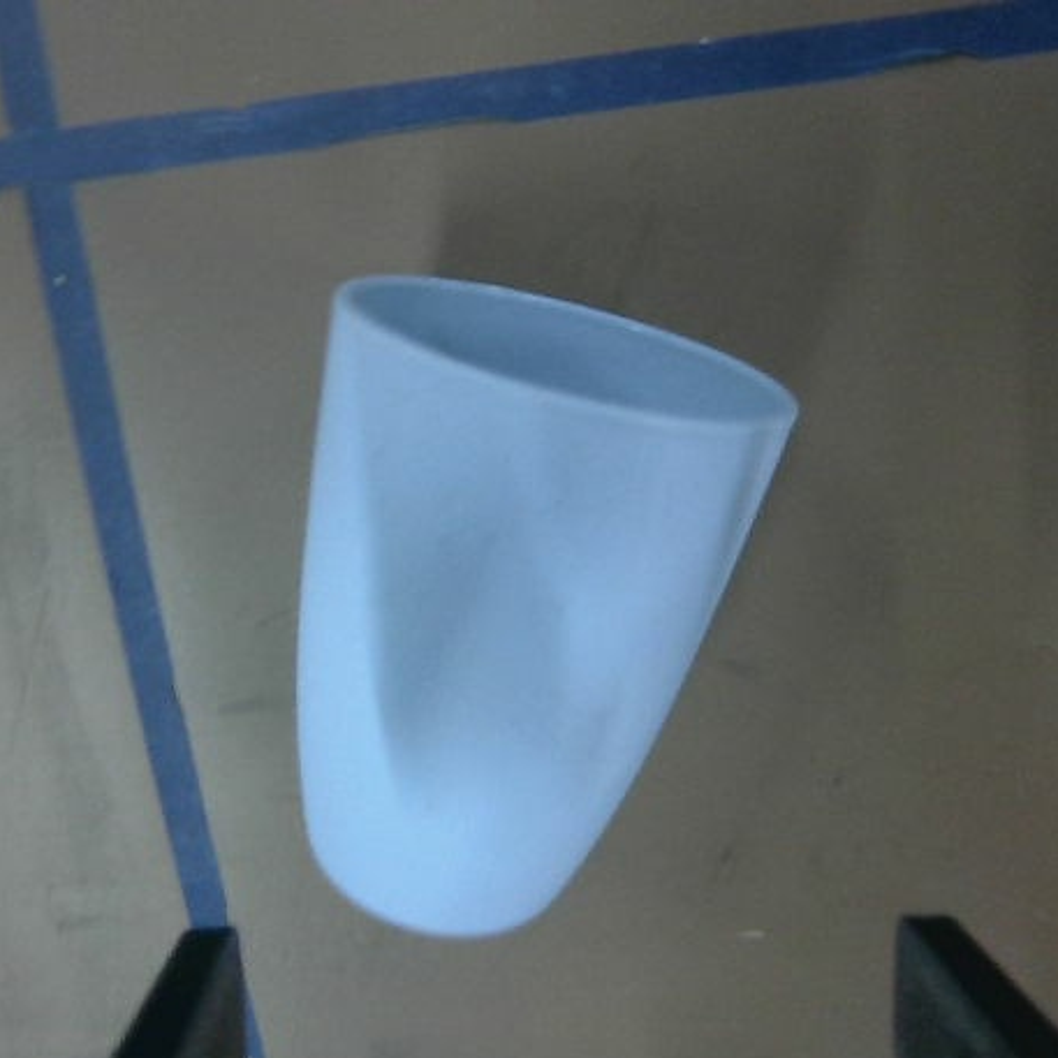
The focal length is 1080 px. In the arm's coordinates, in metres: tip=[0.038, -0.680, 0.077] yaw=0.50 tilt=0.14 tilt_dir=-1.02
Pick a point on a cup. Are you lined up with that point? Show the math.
Cup: at (522, 603)
Where the gripper would land: (545, 814)
Offset right in the image ≈ -0.003 m
Offset up in the image ≈ 0.044 m
Image right, in the arm's axes = (cos(yaw), sin(yaw)) = (cos(0.50), sin(0.50)) = (0.878, 0.479)
Image up, in the arm's axes = (-sin(yaw), cos(yaw)) = (-0.479, 0.878)
Move = offset right · image right + offset up · image up = -0.003 · (0.878, 0.479) + 0.044 · (-0.479, 0.878) = (-0.024, 0.037) m
Goal = tip + move = (0.038, -0.680) + (-0.024, 0.037) = (0.014, -0.643) m
Distance to move = √((-0.024)² + 0.037²) = 0.044 m
Lined up (within 0.02 m)? 0.044 ≥ 0.02, so no
